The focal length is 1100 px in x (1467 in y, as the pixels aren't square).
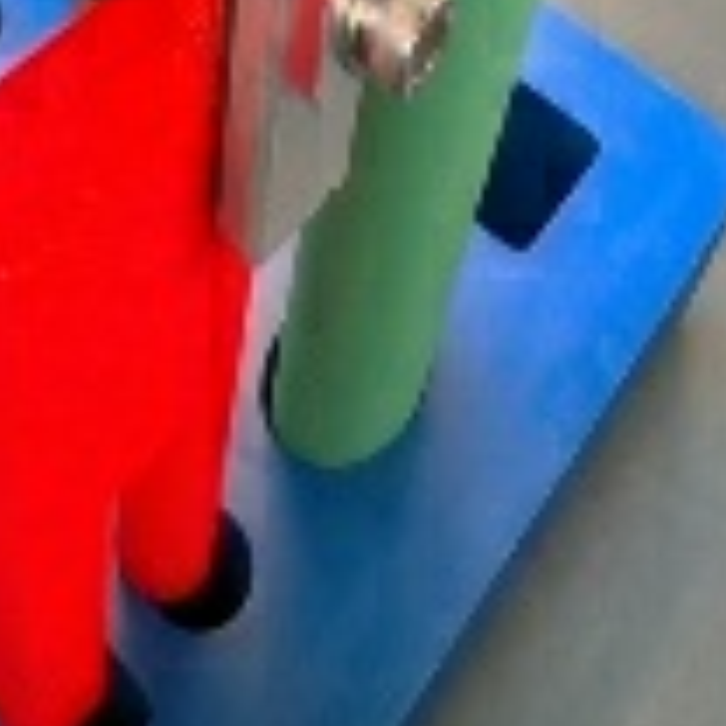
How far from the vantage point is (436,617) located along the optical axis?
0.218 metres

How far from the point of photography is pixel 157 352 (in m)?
0.161

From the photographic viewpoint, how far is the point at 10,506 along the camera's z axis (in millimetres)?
153

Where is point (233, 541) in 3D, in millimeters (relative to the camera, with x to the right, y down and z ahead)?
(-26, 27, 222)

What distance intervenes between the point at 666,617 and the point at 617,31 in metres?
0.176

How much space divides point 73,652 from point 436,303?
8.3cm

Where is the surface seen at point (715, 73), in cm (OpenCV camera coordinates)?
(11.7, -7.4, 40.2)

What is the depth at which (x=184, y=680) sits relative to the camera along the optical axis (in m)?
0.200

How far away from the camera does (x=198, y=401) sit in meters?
0.182

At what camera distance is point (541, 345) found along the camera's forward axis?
257 millimetres

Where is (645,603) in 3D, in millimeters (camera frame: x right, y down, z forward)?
(68, 45, 291)

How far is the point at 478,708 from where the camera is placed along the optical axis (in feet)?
0.877

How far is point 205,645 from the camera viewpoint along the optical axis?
8.04 inches

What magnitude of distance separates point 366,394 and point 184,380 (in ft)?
0.173

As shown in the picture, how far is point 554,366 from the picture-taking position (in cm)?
25.4

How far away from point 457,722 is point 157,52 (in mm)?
166

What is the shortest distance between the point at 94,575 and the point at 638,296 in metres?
0.145

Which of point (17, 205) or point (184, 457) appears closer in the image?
point (17, 205)

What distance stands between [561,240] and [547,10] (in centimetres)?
6.5
